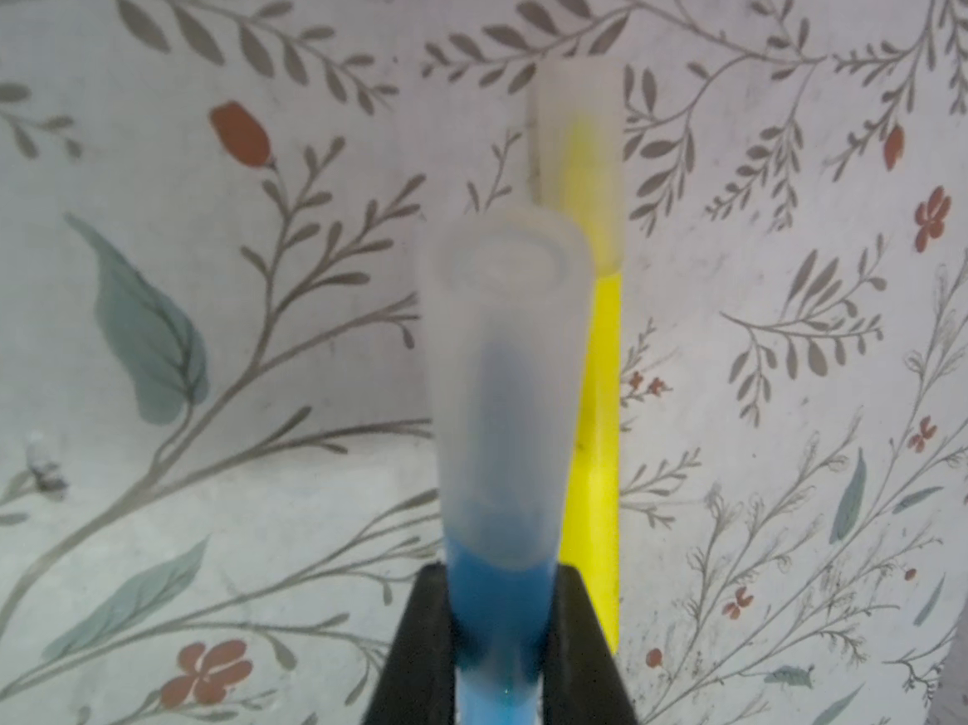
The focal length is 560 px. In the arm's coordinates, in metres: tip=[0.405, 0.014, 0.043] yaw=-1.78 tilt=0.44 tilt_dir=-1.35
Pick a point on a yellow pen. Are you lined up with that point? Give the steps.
Yellow pen: pixel (575, 85)
Going straight down, the gripper lands at: (495, 597)
Offset right in the image: about 0.026 m
Offset up in the image: about 0.078 m
Image right, in the arm's axes = (cos(yaw), sin(yaw)) = (cos(-1.78), sin(-1.78)) = (-0.208, -0.978)
Image up, in the arm's axes = (-sin(yaw), cos(yaw)) = (0.978, -0.208)
Move = offset right * image right + offset up * image up = 0.026 * (-0.208, -0.978) + 0.078 * (0.978, -0.208) = (0.071, -0.042) m
New position = tip + move = (0.405, 0.014) + (0.071, -0.042) = (0.476, -0.028) m
Distance to move = sqrt(0.071^2 + (-0.042)^2) = 0.082 m
Lined up (within 0.02 m)? 0.082 >= 0.02, so no
